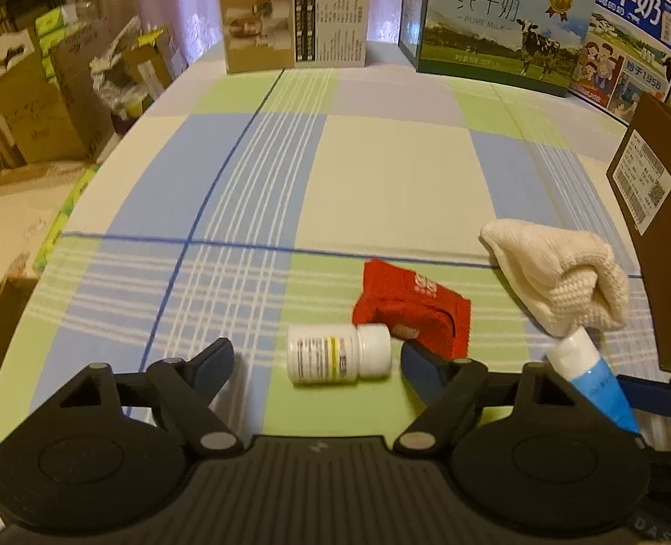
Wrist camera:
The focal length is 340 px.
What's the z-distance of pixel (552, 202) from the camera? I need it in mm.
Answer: 256
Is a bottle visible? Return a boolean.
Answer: True
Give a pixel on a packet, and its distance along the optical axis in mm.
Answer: (412, 311), 169 mm
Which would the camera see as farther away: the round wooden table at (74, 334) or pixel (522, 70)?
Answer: Not visible
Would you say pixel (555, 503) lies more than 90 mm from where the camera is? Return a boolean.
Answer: False
